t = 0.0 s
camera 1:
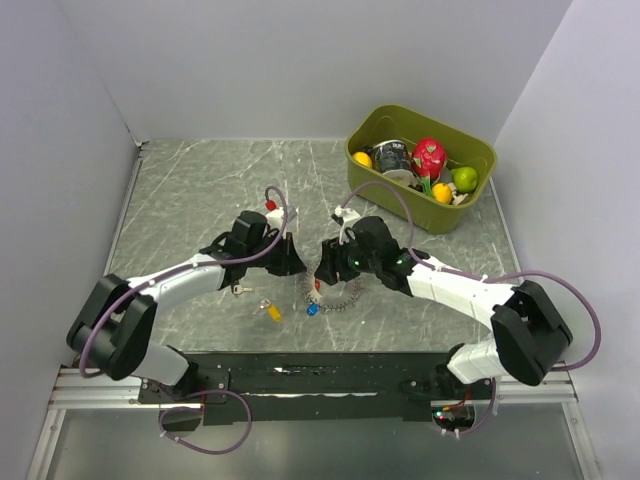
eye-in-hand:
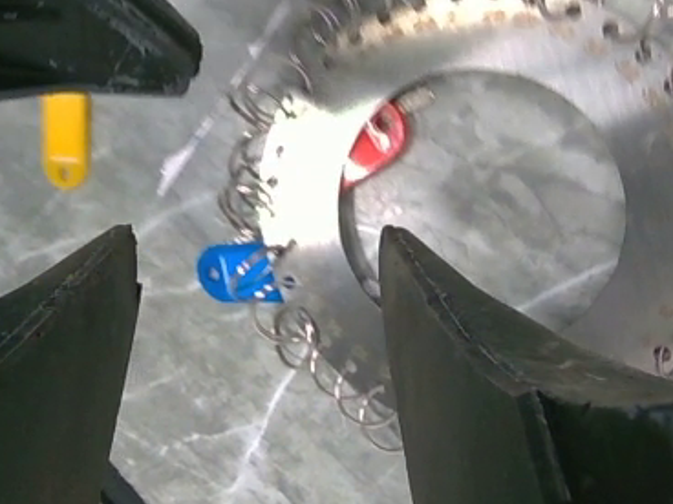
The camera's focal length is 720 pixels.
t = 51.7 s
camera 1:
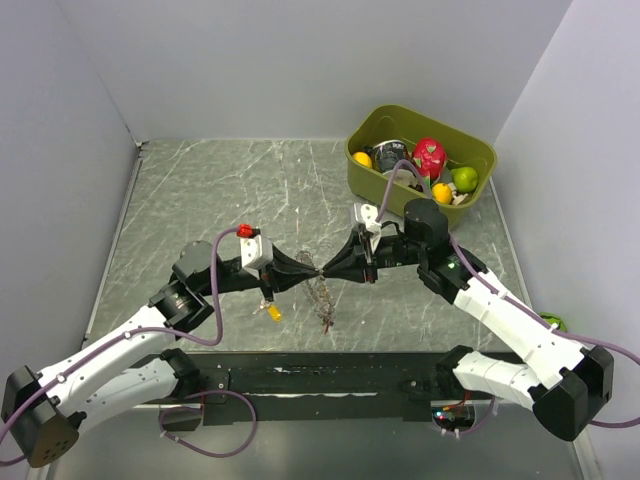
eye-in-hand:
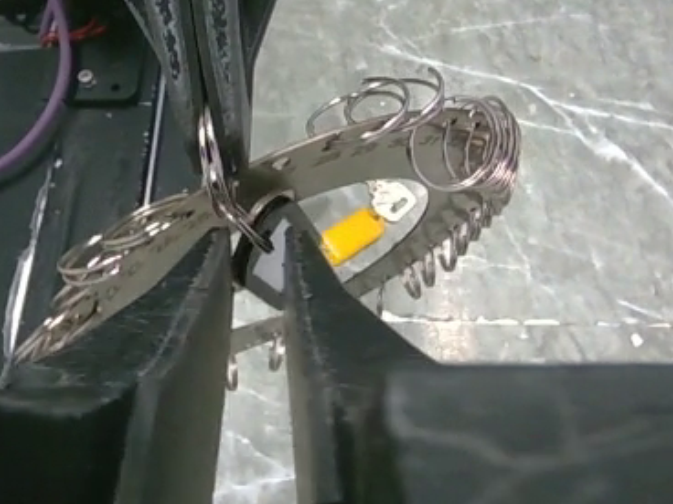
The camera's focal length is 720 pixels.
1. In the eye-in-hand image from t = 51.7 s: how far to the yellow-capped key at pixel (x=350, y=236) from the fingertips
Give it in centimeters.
approx. 29.2 centimetres
